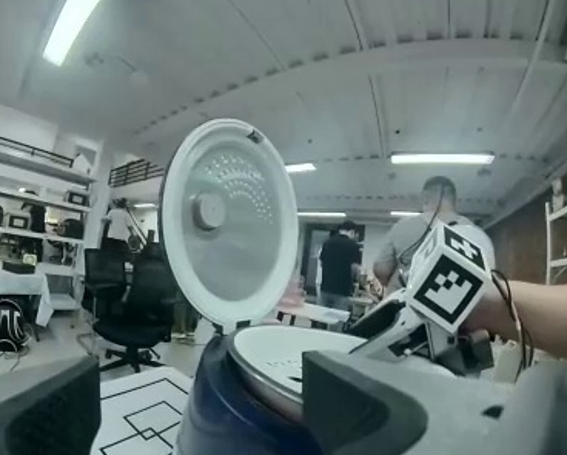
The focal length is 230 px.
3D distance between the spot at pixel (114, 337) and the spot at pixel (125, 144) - 3.20 m
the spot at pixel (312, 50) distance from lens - 1.87 m
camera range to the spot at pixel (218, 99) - 2.51 m
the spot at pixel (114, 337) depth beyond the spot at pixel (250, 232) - 0.87 m
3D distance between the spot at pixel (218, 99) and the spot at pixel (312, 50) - 1.22 m
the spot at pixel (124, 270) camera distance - 2.04 m
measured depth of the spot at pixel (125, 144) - 3.08 m
